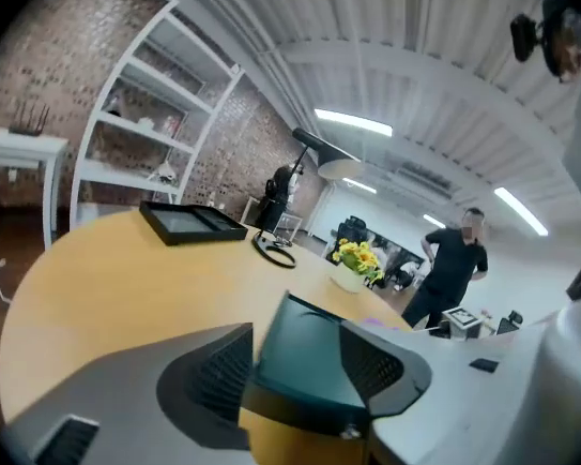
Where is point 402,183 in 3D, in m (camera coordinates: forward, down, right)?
(3.377, -1.222, 2.720)

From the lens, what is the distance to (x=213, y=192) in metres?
2.524

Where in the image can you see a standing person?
(456,272)

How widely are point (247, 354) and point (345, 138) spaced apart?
4.190 metres

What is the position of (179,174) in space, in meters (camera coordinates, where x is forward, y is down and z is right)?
(1.918, -0.795, -1.506)

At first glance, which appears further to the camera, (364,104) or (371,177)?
(371,177)

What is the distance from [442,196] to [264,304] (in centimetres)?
441.7

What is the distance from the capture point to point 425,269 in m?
3.719

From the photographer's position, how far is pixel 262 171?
322.2 centimetres

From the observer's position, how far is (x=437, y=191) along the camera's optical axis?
2.869 meters

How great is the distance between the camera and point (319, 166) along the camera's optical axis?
499 millimetres

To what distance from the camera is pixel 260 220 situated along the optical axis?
267.9cm

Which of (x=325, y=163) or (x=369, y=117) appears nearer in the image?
(x=325, y=163)

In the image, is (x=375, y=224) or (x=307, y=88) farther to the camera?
(x=375, y=224)

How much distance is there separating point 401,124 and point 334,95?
1252mm

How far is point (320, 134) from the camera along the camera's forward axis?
3.483 metres

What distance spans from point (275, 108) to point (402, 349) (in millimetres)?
3471

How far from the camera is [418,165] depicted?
275.0cm
